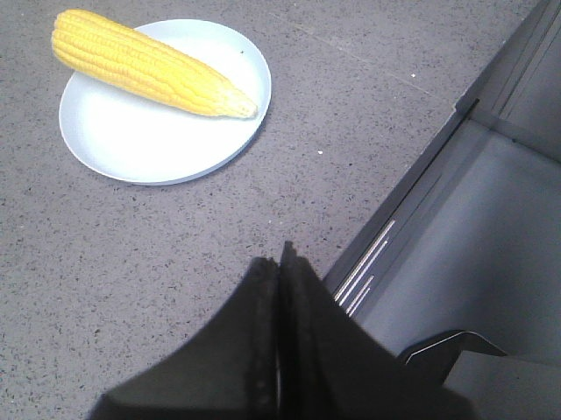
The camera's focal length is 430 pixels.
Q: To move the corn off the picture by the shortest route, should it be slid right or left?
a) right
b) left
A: b
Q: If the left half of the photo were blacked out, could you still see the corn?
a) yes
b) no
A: b
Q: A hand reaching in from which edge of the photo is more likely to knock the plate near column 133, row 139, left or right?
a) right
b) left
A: b
